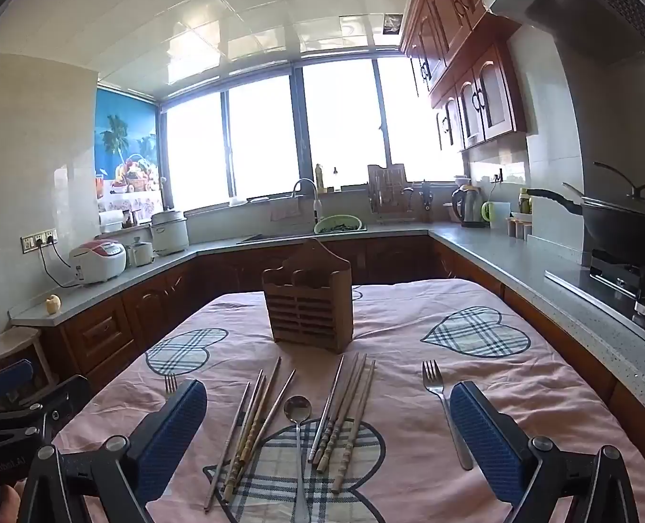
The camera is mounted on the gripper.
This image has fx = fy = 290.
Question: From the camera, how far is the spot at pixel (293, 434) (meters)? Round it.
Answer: 0.30 m

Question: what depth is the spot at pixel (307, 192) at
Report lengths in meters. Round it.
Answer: 2.18 m

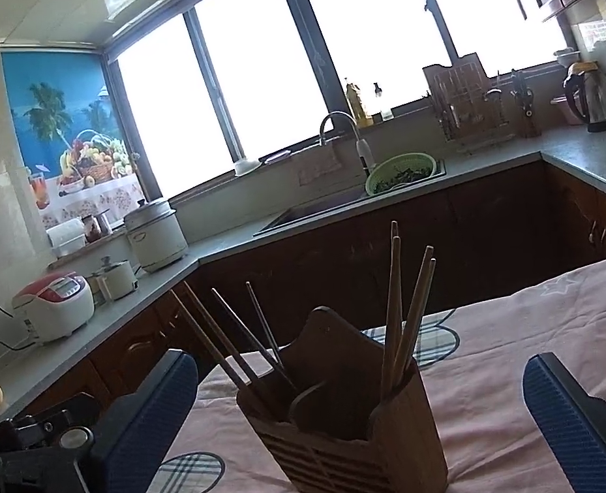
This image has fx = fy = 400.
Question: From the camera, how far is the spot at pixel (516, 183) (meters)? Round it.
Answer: 1.24 m

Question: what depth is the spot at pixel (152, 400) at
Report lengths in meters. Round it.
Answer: 0.09 m

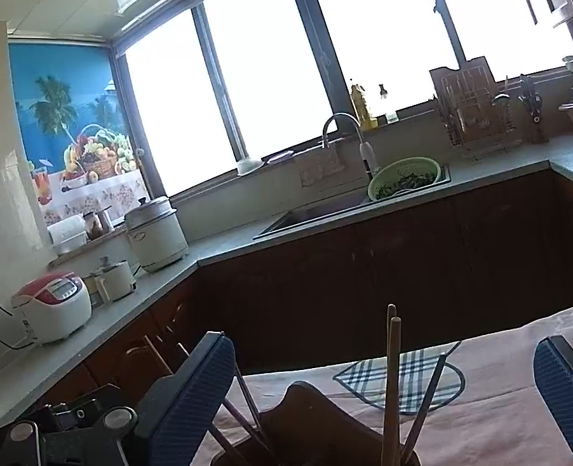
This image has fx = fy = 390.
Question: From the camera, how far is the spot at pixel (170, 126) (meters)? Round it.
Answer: 2.33 m

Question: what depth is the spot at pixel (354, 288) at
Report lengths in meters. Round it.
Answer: 1.46 m

